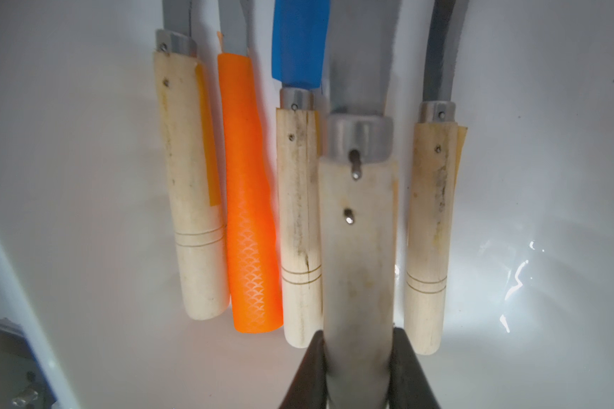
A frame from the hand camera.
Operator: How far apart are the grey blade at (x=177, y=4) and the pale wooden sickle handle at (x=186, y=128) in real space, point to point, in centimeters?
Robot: 5.0 centimeters.
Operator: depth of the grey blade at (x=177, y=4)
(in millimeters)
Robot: 106 millimeters.
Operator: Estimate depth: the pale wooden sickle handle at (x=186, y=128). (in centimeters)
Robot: 11.3 centimeters.
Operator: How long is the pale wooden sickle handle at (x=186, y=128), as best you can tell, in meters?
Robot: 0.129 meters.
